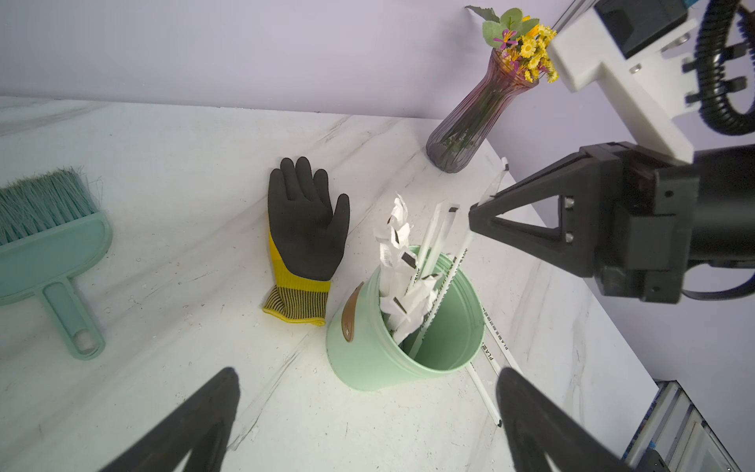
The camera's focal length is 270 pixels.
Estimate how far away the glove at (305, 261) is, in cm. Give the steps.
Physical span ≈ 21.9 cm
Edge pixels: (303, 322), (310, 168)
Apparent span = √((310 − 303)² + (322 − 168)²) = 154 px
Depth = focal length × physical span ÷ apparent span = 270 × 21.9 ÷ 154 = 38.4 cm
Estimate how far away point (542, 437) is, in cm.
7.3
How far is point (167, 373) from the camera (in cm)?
25.5
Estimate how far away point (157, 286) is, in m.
0.28
